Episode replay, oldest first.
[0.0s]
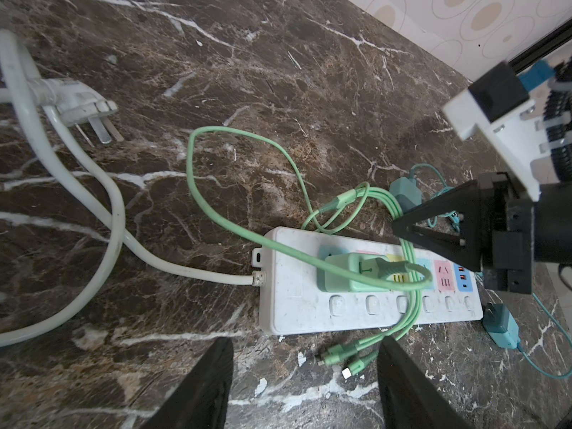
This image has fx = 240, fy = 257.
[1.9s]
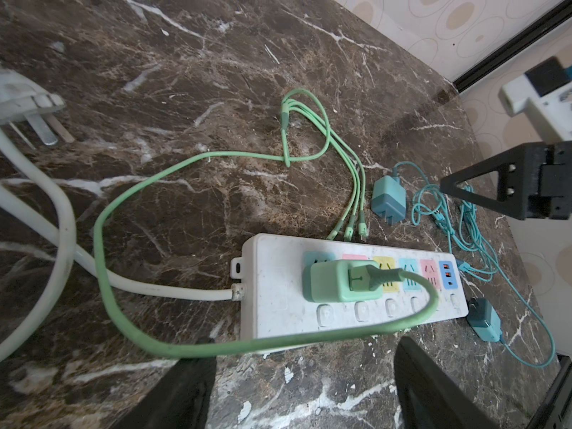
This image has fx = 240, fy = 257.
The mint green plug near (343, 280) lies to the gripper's right.
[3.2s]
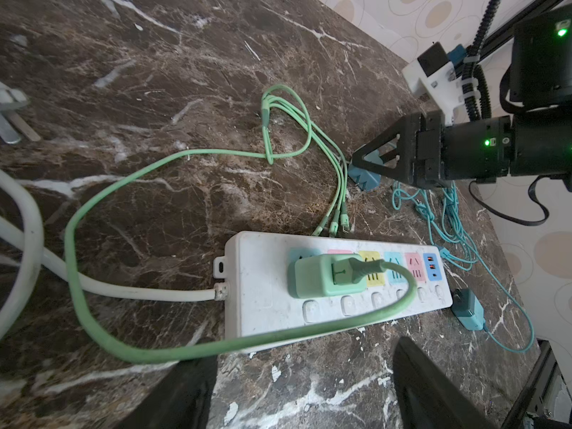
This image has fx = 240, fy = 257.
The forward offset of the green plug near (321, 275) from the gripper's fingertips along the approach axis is 6 cm.
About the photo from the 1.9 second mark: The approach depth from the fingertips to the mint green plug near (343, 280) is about 6 cm.
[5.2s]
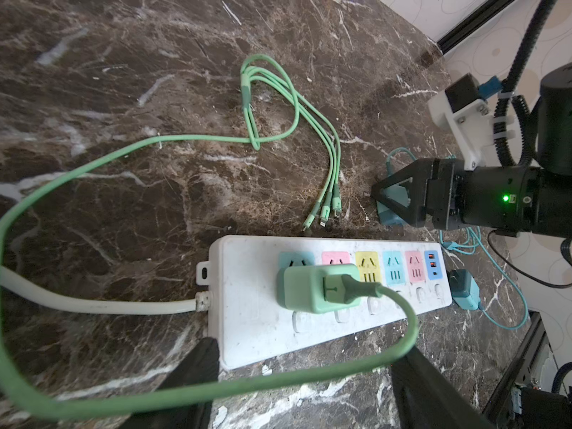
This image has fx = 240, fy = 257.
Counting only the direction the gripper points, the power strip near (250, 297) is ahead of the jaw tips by 6 cm.
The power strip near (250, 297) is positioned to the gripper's left.
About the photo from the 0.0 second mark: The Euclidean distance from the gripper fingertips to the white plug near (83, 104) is 19 cm.
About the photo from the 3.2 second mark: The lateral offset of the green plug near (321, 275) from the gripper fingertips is 1 cm to the right.
